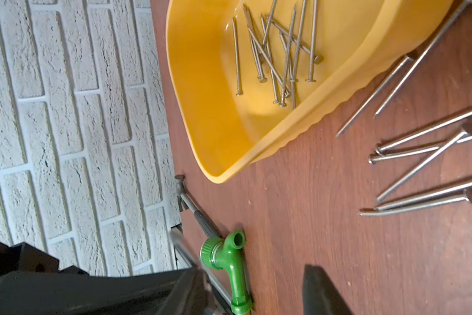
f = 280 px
### What is the lateral distance, with direction, from the gripper tips to the green tap fitting at (222,256)? Report lengths in centimeters.
left: 4.3 centimeters

### How far ahead, along the approach direction, is the green tap fitting at (222,256) from the gripper fingers? Report lengths in centimeters.
about 19.2 centimeters

